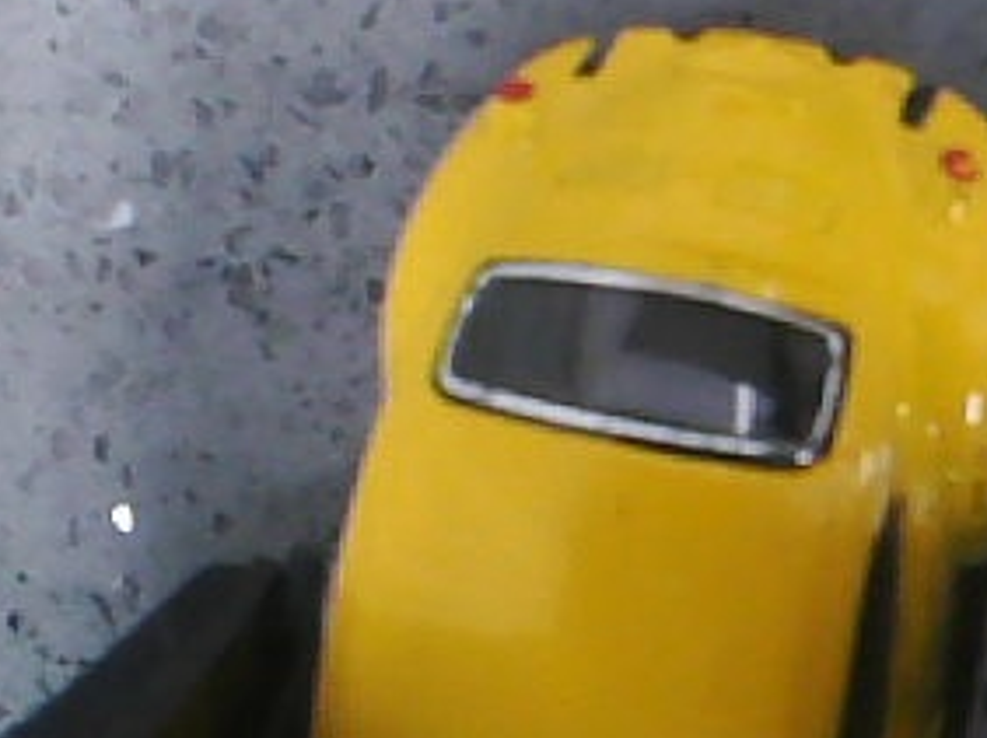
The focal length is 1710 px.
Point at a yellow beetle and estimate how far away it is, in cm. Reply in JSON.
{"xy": [687, 466], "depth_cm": 10.5}
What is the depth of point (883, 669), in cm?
10.9
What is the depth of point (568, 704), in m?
0.104
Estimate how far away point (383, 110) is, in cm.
15.0
